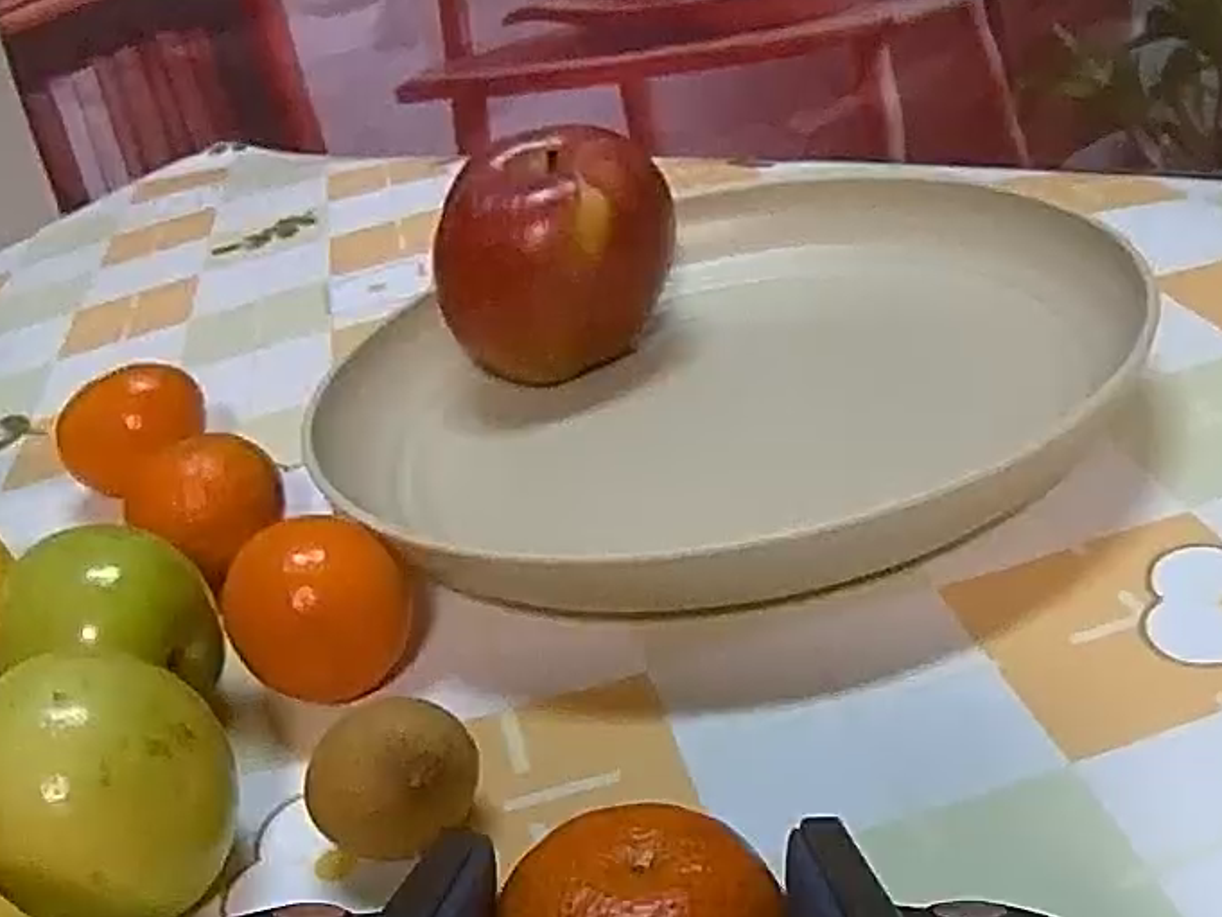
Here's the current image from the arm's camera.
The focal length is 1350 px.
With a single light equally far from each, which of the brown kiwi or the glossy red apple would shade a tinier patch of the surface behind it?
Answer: the brown kiwi
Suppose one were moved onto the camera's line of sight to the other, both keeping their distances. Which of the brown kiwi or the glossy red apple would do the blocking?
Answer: the brown kiwi
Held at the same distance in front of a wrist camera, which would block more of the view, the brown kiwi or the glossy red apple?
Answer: the glossy red apple
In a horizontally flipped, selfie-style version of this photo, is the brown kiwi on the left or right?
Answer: right
